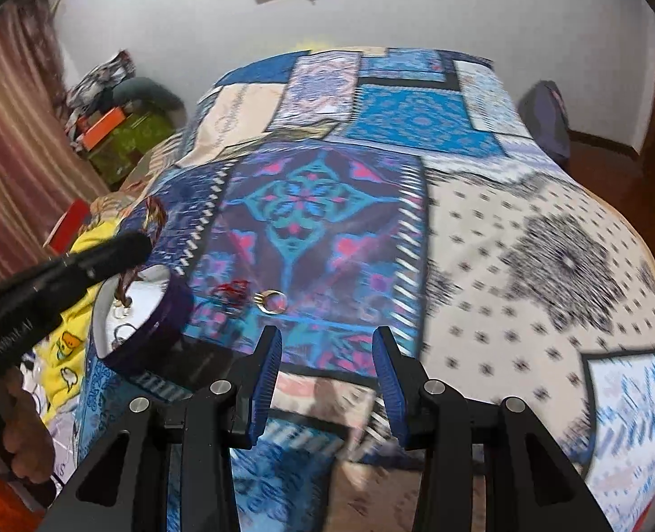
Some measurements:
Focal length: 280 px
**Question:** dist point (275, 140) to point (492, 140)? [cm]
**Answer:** Somewhere around 34.6 centimetres.

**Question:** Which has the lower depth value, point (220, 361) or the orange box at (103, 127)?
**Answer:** Point (220, 361) is closer to the camera.

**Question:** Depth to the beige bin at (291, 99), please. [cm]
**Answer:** I can't find the beige bin in this picture.

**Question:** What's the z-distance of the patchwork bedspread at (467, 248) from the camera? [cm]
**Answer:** It's roughly 18.2 centimetres from the lens.

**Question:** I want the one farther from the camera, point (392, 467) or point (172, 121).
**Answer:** I'd go with point (172, 121).

